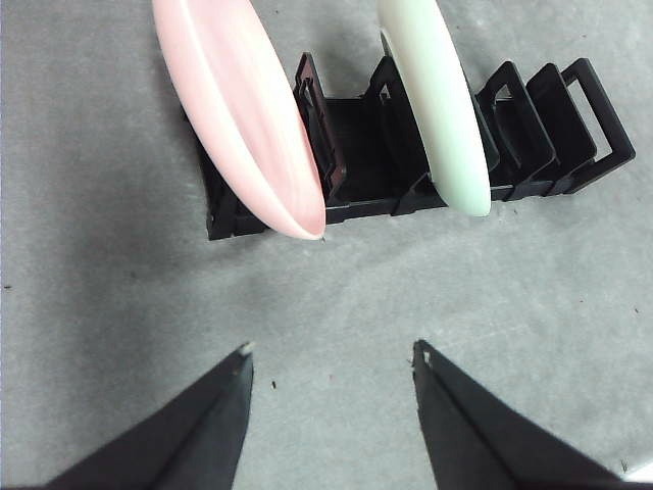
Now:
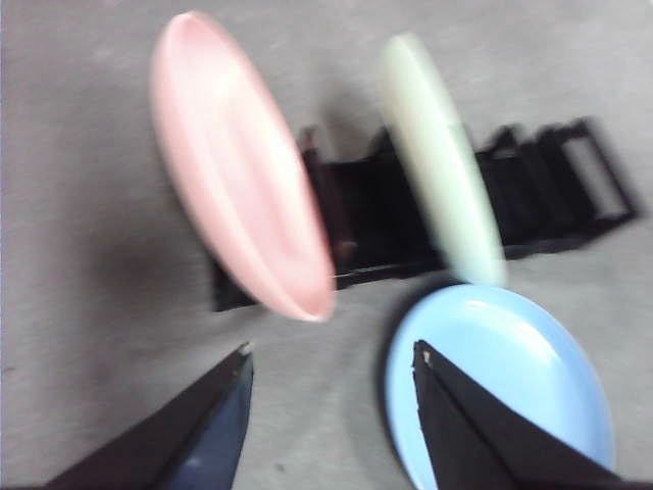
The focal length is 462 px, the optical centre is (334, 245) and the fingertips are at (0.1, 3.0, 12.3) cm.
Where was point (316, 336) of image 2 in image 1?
[309, 265]
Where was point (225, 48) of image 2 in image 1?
out of view
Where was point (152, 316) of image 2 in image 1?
[148, 242]
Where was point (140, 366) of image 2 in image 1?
[136, 288]
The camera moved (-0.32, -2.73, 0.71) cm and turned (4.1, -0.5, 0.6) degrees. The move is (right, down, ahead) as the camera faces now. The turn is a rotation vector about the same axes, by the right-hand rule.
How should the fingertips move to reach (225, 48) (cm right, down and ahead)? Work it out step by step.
In image 1: out of view, so can't triangulate
Depth ≈ 29.9 cm
Right of the camera ≈ -6.9 cm
Down from the camera ≈ -12.7 cm
From the fingertips = (right, down, depth) − fingertips = (-6.9, -12.7, 29.9) − (0.1, 3.0, 12.3) = (-7.0, -15.7, 17.6) cm
Between the fingers? no
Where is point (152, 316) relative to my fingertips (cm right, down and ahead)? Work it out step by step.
In image 1: (148, 242)
Lens distortion: small
Without the rotation = (148, 242) rotated by (-4.1, 0.5, -0.6) degrees = (152, 277)
Shift in y = 277 − 316 = -39 px
Pixels from centre = 277 − 245 = 32 px
Depth = (focal length × move down − pixels from centre × move ahead) / shift = (462 × (-2.73) − 32 × 0.71) / (-39) = (-1261.26 − 22.72) / (-39) = -1283.98 / (-39) = 32.9 cm
Right of the camera = (x − centre x) × depth / focal length = (152 − 334) × 32.9 / 462 = -13.0 cm
Down from the camera = (y − centre y) × depth / focal length = (316 − 245) × 32.9 / 462 = 5.1 cm
From the fingertips = (right, down, depth) − fingertips = (-13.0, 5.1, 32.9) − (0.1, 3.0, 12.3) = (-13.1, 2.1, 20.6) cm
Between the fingers? no
